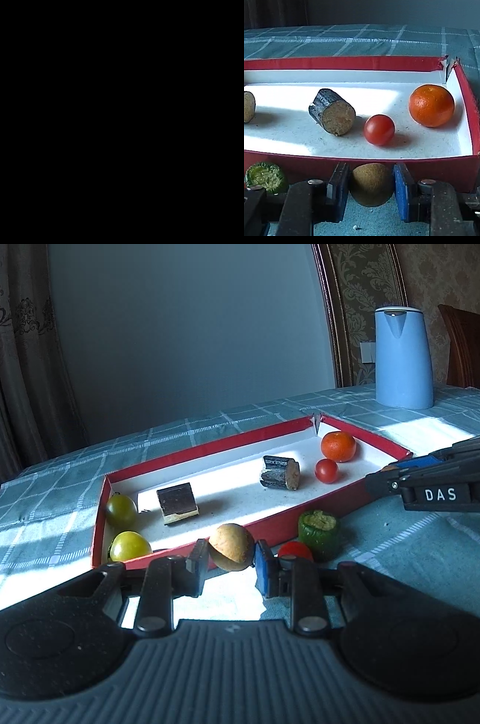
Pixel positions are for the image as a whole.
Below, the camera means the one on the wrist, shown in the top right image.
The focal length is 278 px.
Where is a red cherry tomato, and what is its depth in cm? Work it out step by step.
Position in the image: (379, 129)
Edge pixels: (363, 129), (395, 131)
Size in the image = √((395 − 363)² + (131 − 129)²) = 32 px
Actual size ≈ 2.7 cm
Depth = focal length × actual size / size in the image = 278 × 2.7 / 32 = 23.5 cm
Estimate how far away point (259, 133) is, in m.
0.259
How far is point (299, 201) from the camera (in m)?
0.081
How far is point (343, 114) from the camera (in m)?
0.248
